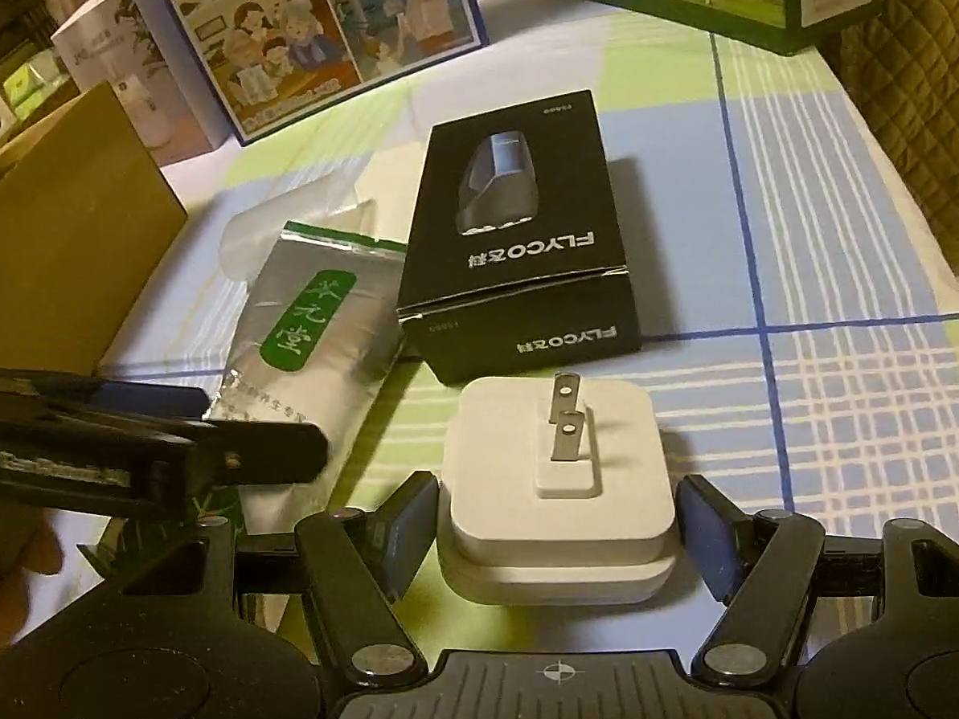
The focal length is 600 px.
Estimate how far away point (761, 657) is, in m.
0.057
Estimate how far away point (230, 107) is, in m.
0.410
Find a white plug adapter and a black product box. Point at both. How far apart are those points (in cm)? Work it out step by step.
White plug adapter: pixel (557, 509), depth ≈ 12.3 cm
Black product box: pixel (517, 277), depth ≈ 19.4 cm
Offset across the image ≈ 5.7 cm
Depth offset = 19.4 - 12.3 = 7.1 cm
Distance = √(offset across the image² + depth offset²) = √(5.7² + 7.1²) = 9.1 cm
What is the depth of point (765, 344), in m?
0.210
